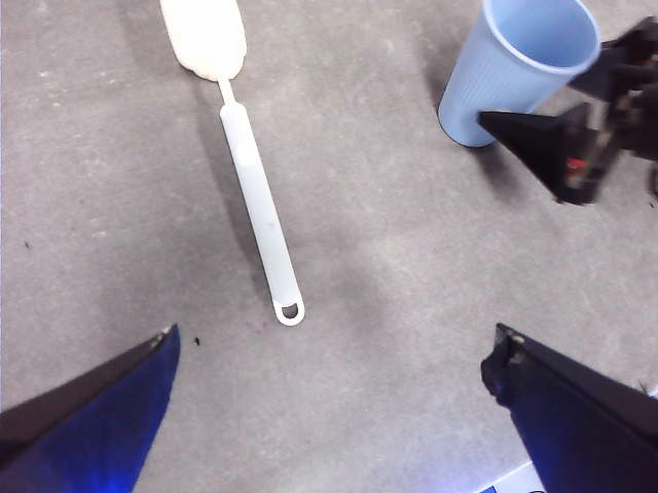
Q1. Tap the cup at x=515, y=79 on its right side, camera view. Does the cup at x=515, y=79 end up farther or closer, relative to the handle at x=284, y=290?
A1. closer

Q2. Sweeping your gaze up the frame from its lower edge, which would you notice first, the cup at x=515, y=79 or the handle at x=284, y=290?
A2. the handle

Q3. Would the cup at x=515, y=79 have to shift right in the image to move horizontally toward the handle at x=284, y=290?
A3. no

